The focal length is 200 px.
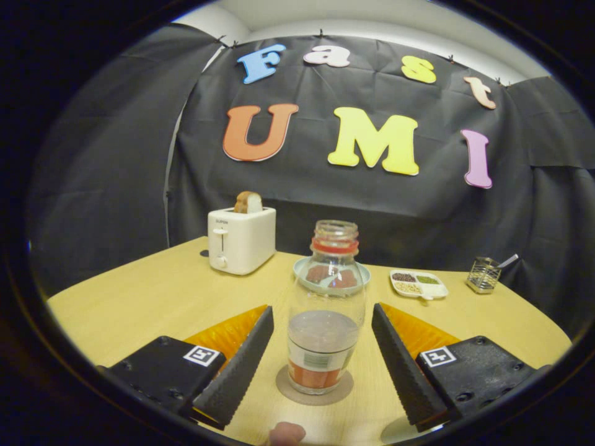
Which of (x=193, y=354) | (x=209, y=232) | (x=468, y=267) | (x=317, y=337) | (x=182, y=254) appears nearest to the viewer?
(x=193, y=354)

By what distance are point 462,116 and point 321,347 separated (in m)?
1.127

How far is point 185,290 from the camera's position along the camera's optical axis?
37.4 cm

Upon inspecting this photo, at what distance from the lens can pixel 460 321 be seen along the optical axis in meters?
0.265

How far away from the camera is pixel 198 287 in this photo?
394 millimetres

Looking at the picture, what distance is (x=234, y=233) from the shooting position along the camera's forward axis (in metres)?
0.456

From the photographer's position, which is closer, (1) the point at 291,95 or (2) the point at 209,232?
(2) the point at 209,232

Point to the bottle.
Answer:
(326, 310)

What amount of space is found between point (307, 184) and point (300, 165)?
0.298 feet

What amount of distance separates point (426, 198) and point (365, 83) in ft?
2.115

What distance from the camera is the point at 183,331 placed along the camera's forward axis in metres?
0.243

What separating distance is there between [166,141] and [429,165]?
1.145 m

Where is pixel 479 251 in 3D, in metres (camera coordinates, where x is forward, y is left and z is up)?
(0.629, -0.804, -0.141)

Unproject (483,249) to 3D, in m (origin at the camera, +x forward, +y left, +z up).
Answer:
(0.622, -0.832, -0.129)

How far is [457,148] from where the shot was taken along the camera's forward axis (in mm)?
608

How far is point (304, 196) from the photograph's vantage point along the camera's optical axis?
2.368ft

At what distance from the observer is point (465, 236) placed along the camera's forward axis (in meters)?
0.638

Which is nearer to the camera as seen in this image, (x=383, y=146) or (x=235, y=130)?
(x=383, y=146)

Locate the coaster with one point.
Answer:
(315,399)
